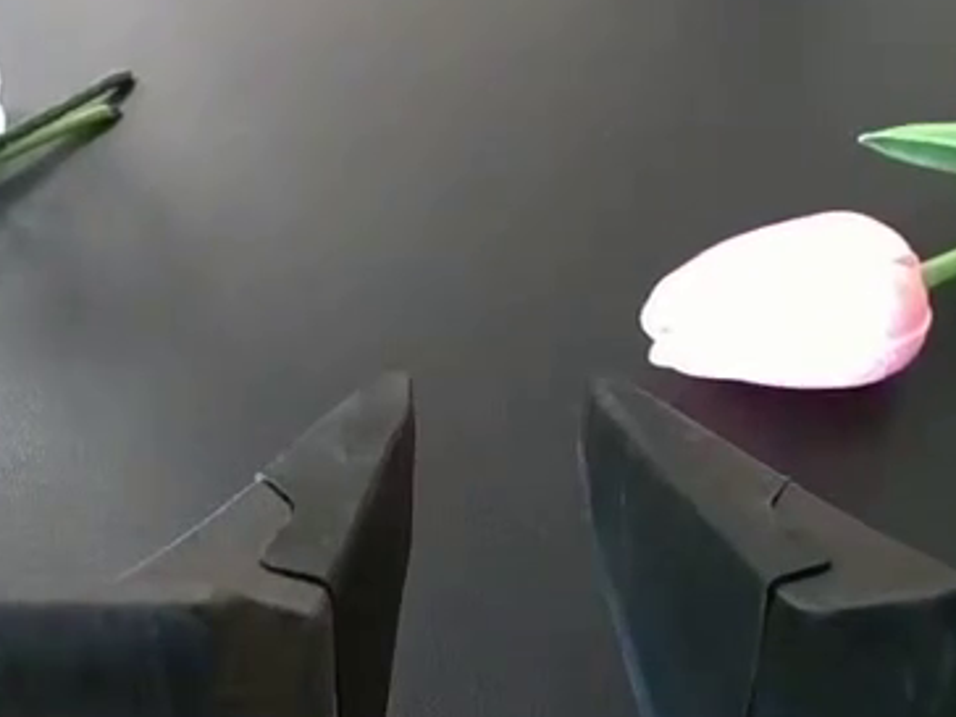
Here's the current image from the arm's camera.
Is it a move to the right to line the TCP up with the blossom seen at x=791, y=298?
yes
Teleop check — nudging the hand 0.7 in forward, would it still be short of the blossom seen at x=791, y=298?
yes
